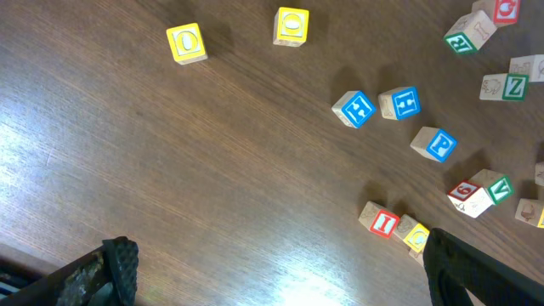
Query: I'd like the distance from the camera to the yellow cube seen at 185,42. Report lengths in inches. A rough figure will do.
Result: 10 in.
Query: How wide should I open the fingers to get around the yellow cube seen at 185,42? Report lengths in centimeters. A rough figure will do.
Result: 3 cm wide.
